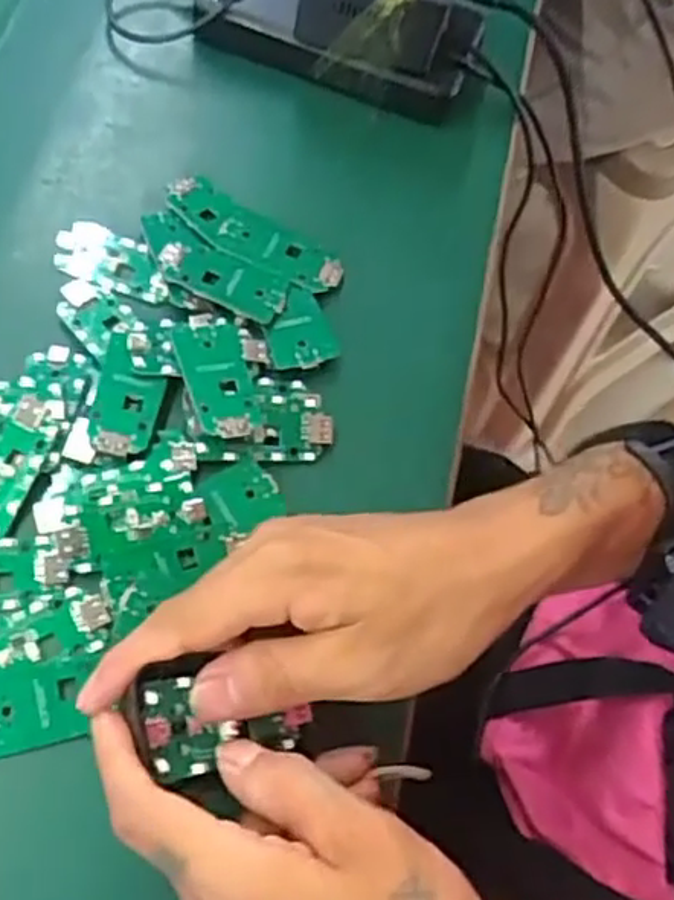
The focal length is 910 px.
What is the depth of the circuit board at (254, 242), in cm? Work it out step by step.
Opposite edges: (169, 187), (336, 287)
Real span ≈ 9.9 cm
Apparent span = √((336 - 169)² + (287 - 187)²) = 195 px
Depth = focal length × real span / apparent span = 910 × 9.9 / 195 = 46.2 cm
